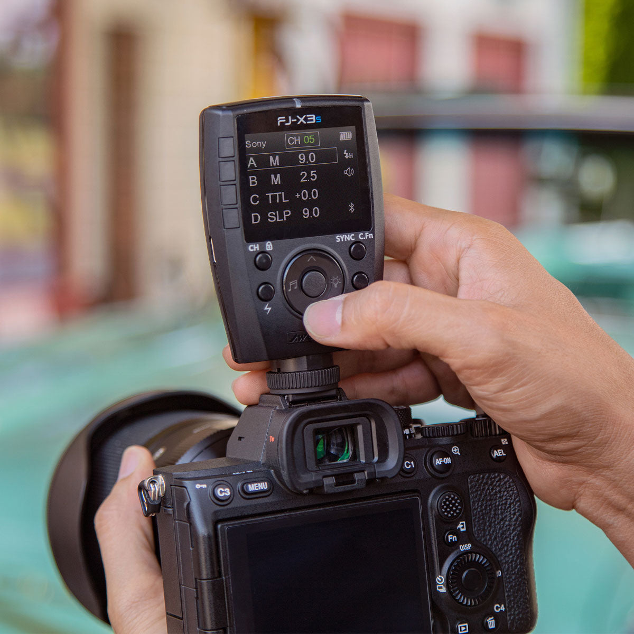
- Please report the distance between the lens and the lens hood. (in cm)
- Maybe 50.3 centimeters.
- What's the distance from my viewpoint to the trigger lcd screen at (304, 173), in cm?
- Its depth is about 41.5 centimeters.
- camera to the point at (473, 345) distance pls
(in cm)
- 40.5 centimeters.
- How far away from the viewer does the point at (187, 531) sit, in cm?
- The depth is 39.4 centimeters.
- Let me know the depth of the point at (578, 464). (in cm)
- That's 45.7 centimeters.
